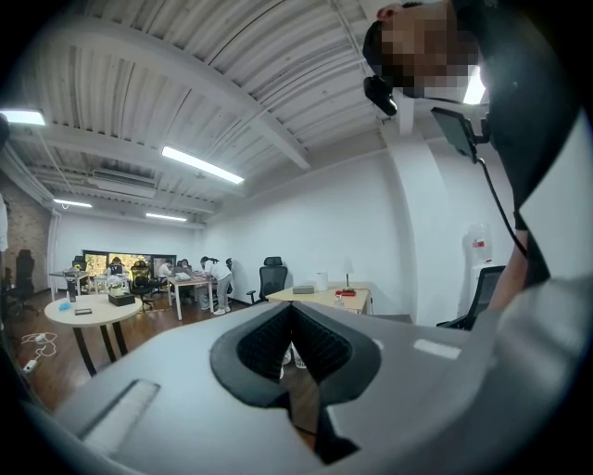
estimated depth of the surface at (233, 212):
339.9 cm
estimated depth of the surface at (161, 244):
357.0 cm
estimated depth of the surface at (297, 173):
237.4 cm
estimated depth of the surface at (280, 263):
239.7 cm
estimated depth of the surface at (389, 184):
160.4 cm
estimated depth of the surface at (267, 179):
277.6 cm
